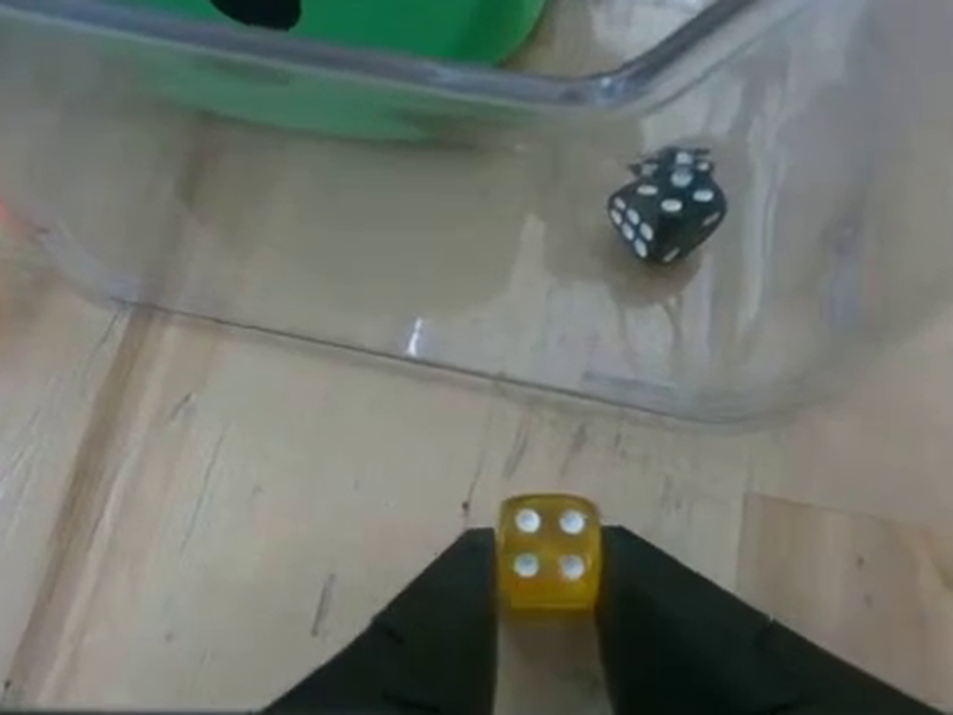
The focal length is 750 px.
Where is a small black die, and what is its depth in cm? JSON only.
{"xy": [665, 207], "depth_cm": 11.4}
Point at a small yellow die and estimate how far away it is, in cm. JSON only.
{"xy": [549, 556], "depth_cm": 10.1}
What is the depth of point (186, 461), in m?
0.12
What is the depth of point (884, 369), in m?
0.12
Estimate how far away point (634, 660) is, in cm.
8.6
